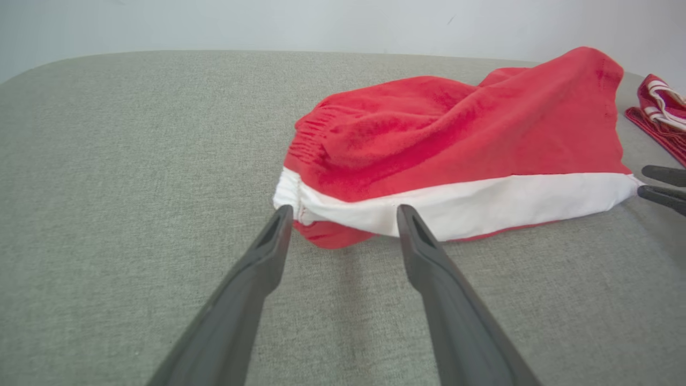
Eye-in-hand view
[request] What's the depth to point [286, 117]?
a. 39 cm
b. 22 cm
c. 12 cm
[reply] b
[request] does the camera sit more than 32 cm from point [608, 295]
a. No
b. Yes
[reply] a
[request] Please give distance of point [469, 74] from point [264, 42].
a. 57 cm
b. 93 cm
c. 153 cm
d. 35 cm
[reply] d
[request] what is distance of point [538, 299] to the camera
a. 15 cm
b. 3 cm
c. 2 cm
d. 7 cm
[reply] a
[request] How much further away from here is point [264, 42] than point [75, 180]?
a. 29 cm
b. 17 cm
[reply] a
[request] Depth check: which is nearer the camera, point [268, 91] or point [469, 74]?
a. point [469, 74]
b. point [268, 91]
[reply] b
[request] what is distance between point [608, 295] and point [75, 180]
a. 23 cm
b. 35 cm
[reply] b
